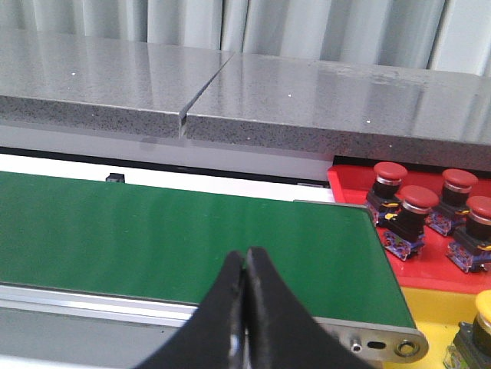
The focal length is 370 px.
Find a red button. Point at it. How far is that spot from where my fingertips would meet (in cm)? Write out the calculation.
Where the fingertips would meet: at (250, 278), depth ≈ 11.7 cm
Red button: at (389, 171), depth ≈ 43.1 cm
Forward = object depth - fingertip depth = 43.1 - 11.7 = 31.4 cm
Right of the fingertips ≈ 16.0 cm
Down from the fingertips ≈ -3.8 cm
Total distance = √(forward² + right² + down²) = √(31.4² + 16.0² + (-3.8)²) = 35.4 cm
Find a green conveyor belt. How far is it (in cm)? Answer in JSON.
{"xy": [101, 237], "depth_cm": 29.8}
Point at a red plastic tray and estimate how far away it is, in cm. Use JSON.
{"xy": [430, 270], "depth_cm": 38.6}
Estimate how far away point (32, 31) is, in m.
1.067
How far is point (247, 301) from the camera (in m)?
0.091
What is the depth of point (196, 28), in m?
1.001
